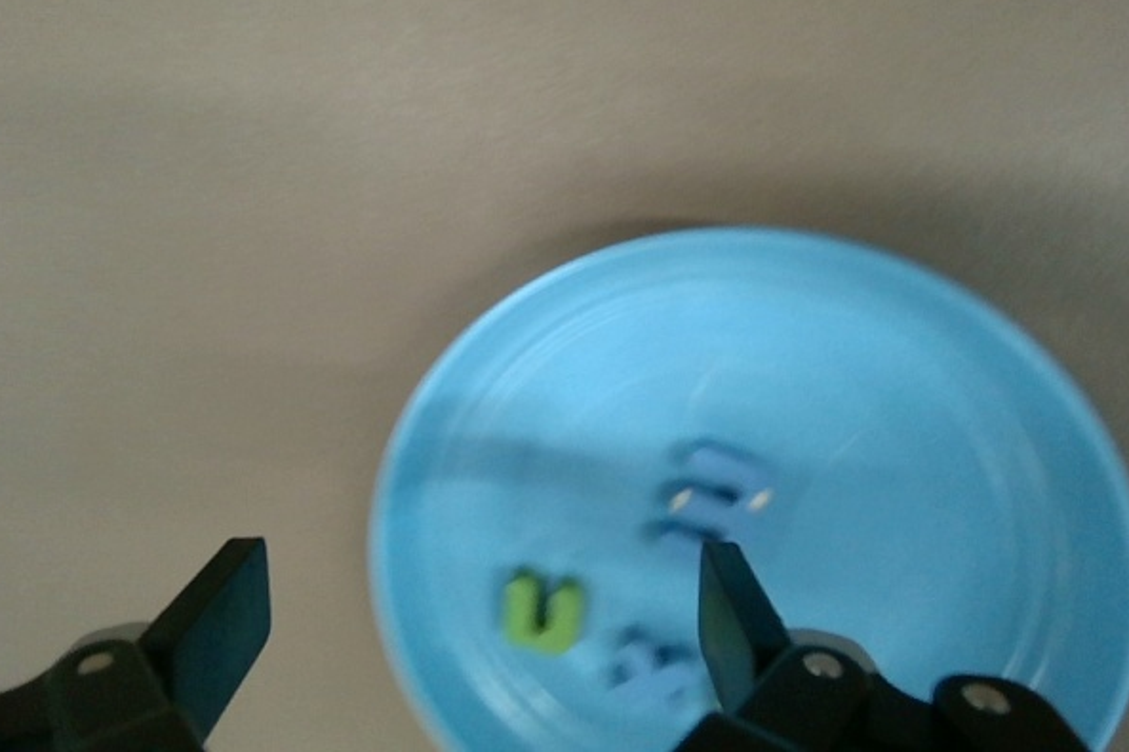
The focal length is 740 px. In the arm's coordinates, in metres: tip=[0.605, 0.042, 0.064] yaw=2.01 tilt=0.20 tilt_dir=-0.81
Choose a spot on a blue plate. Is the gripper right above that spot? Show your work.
Blue plate: at (928, 509)
Where the gripper would land: (536, 472)
Gap right in the picture: about 0.112 m
Gap up in the picture: about -0.003 m
Picture right, in the arm's axes = (cos(yaw), sin(yaw)) = (cos(2.01), sin(2.01)) = (-0.425, 0.905)
Picture up, in the arm's axes = (-sin(yaw), cos(yaw)) = (-0.905, -0.425)
Move = gap right * picture right + gap up * picture up = 0.112 * (-0.425, 0.905) + (-0.003) * (-0.905, -0.425) = (-0.045, 0.103) m
Goal = tip + move = (0.605, 0.042) + (-0.045, 0.103) = (0.560, 0.145) m
Length of the move = sqrt((-0.045)^2 + 0.103^2) = 0.112 m
Lined up (within 0.02 m)? 0.112 >= 0.02, so no
